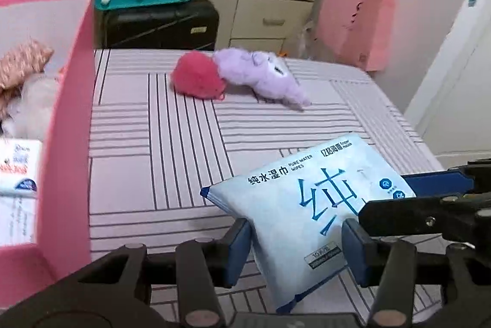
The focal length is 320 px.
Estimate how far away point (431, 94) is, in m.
0.91
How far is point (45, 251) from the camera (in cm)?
9.0
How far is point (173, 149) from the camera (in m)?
0.28
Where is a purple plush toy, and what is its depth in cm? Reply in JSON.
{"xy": [260, 75], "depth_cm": 34.6}
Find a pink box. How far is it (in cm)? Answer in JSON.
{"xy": [72, 144], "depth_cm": 16.7}
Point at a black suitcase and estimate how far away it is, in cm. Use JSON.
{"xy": [162, 23], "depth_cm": 79.6}
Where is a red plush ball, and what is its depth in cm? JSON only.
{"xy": [198, 75], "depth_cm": 32.0}
